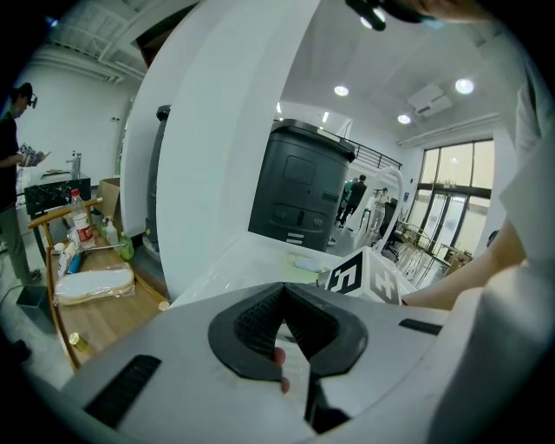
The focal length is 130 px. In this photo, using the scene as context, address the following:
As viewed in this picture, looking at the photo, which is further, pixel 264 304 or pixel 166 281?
pixel 166 281

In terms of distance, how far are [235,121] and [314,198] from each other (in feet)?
1.858

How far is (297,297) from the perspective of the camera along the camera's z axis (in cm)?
8.4

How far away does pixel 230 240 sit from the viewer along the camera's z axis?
35.6cm

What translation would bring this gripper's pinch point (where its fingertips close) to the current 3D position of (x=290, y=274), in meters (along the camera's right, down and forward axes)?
(0.019, 0.092, 0.223)

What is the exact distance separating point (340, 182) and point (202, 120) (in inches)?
28.42

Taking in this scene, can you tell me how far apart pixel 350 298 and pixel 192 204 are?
1.028 feet

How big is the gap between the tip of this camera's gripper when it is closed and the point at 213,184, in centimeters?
22.6

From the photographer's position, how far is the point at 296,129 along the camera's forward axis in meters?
0.547

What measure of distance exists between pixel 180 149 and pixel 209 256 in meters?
0.255

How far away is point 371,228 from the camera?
3.975m

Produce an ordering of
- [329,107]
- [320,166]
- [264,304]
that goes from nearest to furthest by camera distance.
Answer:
[264,304], [320,166], [329,107]

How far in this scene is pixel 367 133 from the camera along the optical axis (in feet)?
14.356

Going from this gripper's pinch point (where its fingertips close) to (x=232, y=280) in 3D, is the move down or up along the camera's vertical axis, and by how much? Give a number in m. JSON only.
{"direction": "down", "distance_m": 0.080}

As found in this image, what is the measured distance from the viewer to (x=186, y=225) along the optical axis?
274 millimetres

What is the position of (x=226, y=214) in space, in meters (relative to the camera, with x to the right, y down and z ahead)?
(-0.125, -0.013, 0.293)

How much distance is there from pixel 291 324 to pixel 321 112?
6516mm

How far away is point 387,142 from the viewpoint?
429.9 cm

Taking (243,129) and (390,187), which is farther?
(390,187)

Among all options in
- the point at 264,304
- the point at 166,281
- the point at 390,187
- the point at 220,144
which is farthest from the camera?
the point at 390,187

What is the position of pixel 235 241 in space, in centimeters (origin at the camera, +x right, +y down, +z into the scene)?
(-14.1, 6.7, 39.8)

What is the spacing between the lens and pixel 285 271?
1.114 feet

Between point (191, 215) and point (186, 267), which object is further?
point (186, 267)

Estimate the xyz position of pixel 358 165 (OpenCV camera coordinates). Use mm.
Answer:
(3409, -2398, 4941)

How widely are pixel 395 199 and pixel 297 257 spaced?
2.991 meters

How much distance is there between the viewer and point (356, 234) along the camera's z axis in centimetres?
337.7

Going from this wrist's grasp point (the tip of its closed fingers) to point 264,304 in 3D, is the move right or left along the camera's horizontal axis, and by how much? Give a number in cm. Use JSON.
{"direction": "left", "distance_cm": 1.8}
